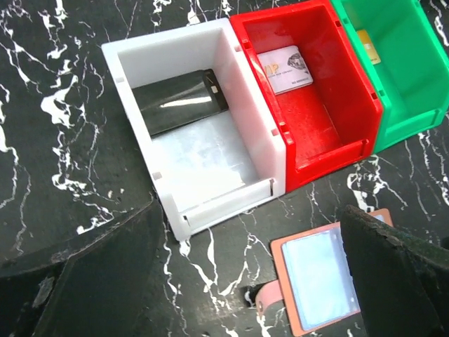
The physical width of the white box seen at (x=152, y=57) comes out to 12 cm.
Judging from the image, the white box seen at (x=152, y=57) is about 18 cm long.
